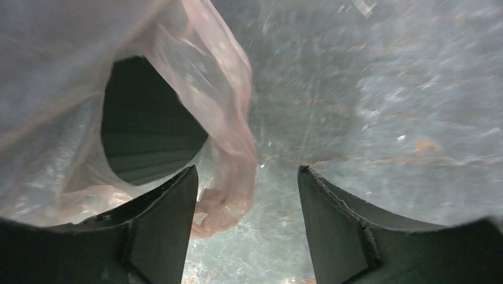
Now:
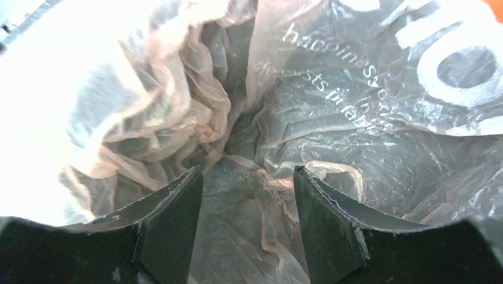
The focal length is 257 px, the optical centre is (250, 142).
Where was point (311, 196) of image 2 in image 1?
on the gripper
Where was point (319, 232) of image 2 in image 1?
on the gripper
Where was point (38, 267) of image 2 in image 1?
on the gripper
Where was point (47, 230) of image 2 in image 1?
on the gripper
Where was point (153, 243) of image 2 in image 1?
on the gripper
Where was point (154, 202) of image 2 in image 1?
on the gripper
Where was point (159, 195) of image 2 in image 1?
on the gripper
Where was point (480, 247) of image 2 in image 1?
on the gripper
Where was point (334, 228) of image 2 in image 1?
on the gripper
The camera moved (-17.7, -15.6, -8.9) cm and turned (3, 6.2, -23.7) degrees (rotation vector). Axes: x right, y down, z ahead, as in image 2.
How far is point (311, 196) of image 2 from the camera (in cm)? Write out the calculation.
In image 1: it moves with the camera, so can't triangulate
Estimated depth: about 10.5 cm
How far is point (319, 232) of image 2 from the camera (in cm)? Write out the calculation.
In image 1: it moves with the camera, so can't triangulate
Estimated depth: about 9.4 cm
